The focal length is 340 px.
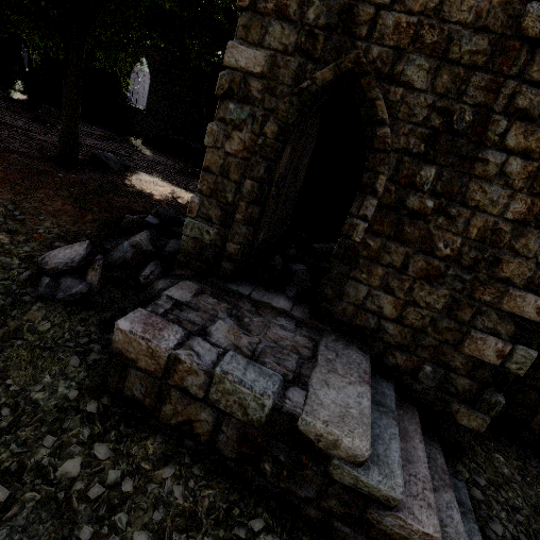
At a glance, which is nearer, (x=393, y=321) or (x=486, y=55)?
(x=486, y=55)

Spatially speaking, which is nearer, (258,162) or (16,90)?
(258,162)

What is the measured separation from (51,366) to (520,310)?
688 cm

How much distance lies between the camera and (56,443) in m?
4.12

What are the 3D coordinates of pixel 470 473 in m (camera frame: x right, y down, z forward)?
(3.31, 3.37, 5.95)

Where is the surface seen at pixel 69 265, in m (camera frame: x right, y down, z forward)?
(-3.75, -0.10, 6.13)

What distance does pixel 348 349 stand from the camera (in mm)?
5699

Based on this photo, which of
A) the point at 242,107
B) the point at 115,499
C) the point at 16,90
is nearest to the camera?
the point at 115,499

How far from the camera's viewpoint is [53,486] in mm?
3785

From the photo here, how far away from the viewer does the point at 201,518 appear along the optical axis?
13.3 feet

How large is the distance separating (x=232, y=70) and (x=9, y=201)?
19.4ft

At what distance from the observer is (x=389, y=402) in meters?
5.32

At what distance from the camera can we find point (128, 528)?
12.3 ft

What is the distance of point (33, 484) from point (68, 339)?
82.5 inches

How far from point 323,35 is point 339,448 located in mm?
5494

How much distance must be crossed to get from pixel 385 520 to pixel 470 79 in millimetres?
5611

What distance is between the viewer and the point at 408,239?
17.7ft

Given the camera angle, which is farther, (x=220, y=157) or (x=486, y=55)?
(x=220, y=157)

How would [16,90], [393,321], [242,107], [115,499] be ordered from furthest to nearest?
[16,90] > [393,321] > [242,107] > [115,499]

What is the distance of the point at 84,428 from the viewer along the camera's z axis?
4.33 metres

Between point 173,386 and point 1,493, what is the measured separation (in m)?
2.03

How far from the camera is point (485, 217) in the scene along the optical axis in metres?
5.05

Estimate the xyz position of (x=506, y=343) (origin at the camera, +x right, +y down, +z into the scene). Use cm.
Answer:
(358, 111, 543)
